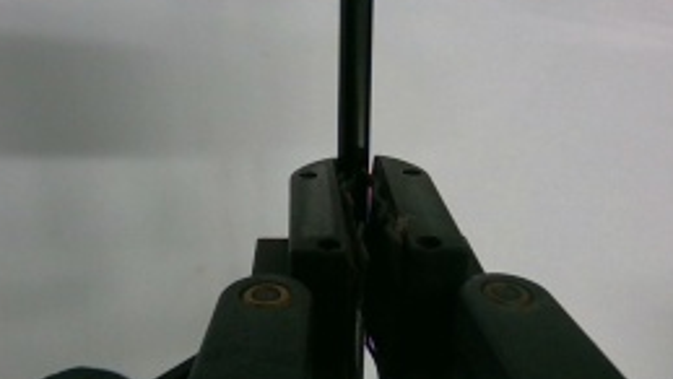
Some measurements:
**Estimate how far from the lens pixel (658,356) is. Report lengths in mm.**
295 mm or so.

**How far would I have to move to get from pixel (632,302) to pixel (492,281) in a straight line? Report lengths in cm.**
Close to 24.5 cm.

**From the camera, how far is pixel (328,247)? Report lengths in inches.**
Looks like 3.1 in.

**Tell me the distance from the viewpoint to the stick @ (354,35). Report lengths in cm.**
It's roughly 8.7 cm from the lens.

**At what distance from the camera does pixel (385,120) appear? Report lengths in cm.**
I'd say 19.8 cm.

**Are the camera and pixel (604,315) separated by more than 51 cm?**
No

